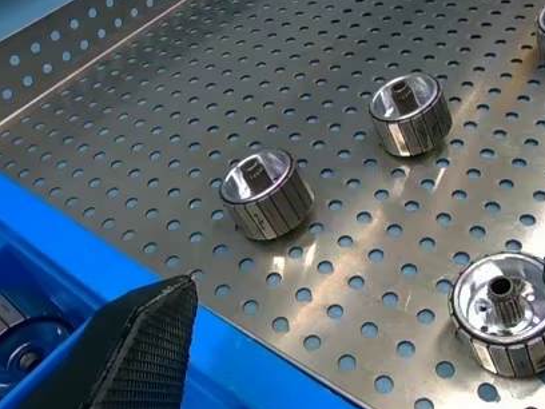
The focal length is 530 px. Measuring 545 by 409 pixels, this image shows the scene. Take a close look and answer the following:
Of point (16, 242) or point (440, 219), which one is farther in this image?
point (440, 219)

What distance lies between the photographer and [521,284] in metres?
0.18

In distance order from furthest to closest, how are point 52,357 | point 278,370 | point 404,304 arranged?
1. point 404,304
2. point 52,357
3. point 278,370

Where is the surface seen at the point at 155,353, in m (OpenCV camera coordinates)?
(-0.018, 0.023, 0.083)

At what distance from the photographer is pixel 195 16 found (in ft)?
1.39

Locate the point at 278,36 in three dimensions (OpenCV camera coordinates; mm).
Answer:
(5, -116, 366)

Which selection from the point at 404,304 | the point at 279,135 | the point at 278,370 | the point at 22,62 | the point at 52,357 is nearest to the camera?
the point at 278,370

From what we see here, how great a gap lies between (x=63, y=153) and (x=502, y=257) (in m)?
0.28

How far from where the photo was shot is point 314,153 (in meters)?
0.28

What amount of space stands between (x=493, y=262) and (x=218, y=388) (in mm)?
117

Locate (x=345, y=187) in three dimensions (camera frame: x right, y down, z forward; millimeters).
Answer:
(36, -8, 257)

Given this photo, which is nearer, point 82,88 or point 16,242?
point 16,242

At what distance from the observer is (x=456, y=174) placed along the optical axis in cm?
24.8

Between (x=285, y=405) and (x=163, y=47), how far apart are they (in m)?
0.34

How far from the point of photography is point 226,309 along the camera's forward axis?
0.737 ft

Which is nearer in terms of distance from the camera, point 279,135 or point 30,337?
point 30,337

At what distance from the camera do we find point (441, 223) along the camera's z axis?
231 millimetres

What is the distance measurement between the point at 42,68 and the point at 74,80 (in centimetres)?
2.2

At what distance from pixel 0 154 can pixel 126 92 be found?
0.09m

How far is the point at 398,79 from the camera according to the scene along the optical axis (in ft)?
0.85

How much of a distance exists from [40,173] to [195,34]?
154 mm

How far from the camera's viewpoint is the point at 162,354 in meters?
0.09

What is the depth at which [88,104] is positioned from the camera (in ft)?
1.25
